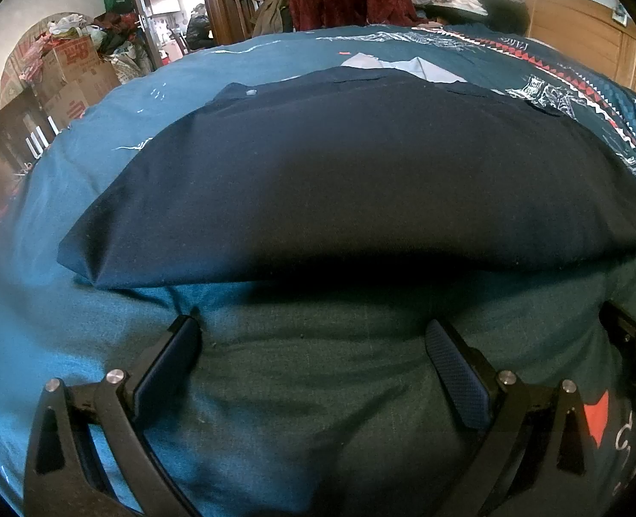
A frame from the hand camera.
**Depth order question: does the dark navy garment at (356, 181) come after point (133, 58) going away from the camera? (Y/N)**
N

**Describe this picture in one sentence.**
A folded dark navy piece of clothing lies on a teal bed cover with red and white decoration, with black gripper jaws in the foreground and boxes and other household clutter behind.

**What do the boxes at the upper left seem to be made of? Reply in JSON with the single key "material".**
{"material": "cardboard"}

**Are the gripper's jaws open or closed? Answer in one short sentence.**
The gripper's jaws are open.

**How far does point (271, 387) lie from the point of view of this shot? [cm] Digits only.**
8.4

